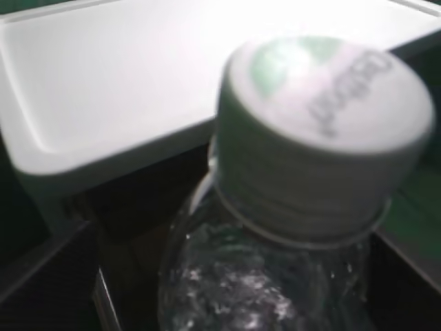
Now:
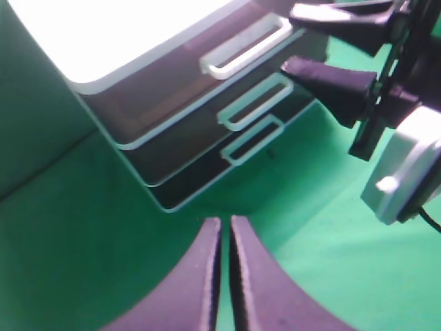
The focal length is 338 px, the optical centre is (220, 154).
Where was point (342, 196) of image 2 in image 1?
out of view
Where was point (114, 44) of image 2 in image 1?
[107, 112]
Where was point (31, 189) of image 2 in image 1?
out of view
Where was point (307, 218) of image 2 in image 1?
out of view
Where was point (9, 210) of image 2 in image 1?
out of view
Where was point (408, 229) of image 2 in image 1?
out of view
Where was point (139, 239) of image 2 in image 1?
out of view
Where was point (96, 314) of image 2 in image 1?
out of view
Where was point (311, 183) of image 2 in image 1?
out of view
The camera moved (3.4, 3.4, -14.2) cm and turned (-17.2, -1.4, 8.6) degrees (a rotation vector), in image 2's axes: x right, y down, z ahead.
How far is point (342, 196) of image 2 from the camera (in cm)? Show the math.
Same point in image 1: out of view, so can't triangulate
Depth by eye ≈ 51.2 cm
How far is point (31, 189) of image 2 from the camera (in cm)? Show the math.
Same point in image 1: out of view, so can't triangulate
Depth by eye ≈ 59.6 cm
